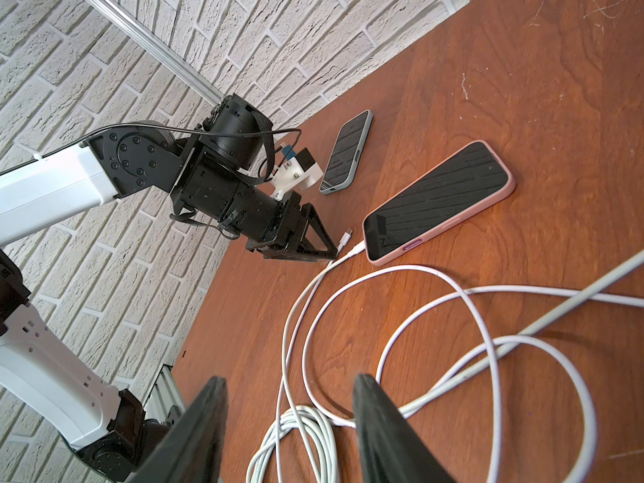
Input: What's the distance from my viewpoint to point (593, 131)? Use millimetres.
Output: 234 millimeters
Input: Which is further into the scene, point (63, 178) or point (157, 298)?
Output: point (157, 298)
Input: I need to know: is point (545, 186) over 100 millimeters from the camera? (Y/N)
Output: Y
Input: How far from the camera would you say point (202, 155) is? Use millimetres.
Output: 281 millimeters
